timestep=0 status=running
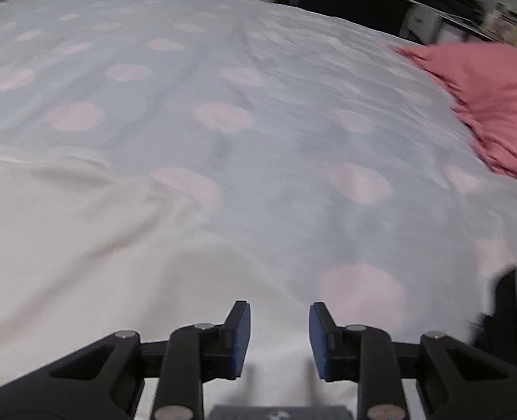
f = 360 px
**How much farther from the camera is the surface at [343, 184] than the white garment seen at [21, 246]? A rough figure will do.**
13 cm

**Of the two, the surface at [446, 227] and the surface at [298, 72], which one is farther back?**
the surface at [298, 72]

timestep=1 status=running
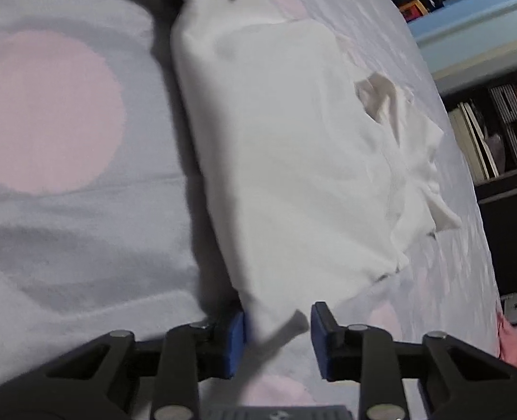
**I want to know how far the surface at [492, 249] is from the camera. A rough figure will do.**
206 cm

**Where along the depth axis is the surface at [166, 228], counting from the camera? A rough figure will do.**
13 cm

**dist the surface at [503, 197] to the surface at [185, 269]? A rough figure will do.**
254 cm

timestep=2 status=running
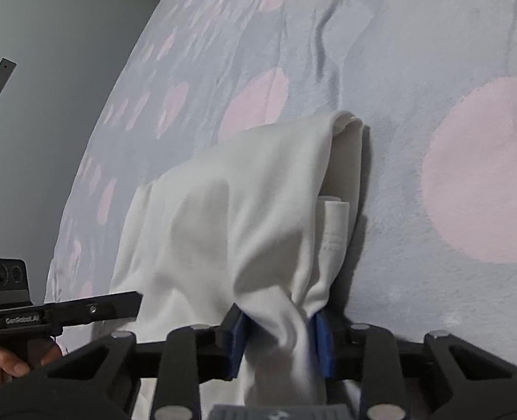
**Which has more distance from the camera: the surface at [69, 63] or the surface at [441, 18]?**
the surface at [69, 63]

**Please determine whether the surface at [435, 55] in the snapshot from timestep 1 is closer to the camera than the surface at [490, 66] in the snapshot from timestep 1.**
no

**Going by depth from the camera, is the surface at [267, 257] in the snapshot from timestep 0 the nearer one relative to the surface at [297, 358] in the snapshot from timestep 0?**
no

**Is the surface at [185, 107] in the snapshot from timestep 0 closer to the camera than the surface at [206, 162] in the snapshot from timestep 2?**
no

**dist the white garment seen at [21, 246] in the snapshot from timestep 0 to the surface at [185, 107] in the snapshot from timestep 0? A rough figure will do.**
26 cm

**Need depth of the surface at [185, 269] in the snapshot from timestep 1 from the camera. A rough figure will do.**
13 cm

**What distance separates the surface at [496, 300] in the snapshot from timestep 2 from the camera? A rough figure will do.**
9 cm

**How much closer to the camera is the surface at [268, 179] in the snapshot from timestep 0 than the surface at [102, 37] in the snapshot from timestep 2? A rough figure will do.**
147 cm

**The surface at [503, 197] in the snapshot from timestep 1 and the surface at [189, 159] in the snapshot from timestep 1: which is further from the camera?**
the surface at [503, 197] in the snapshot from timestep 1

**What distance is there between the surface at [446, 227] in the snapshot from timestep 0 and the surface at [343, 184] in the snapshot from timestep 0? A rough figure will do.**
12 cm

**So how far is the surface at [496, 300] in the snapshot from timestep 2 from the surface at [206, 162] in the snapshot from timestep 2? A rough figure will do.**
13 cm

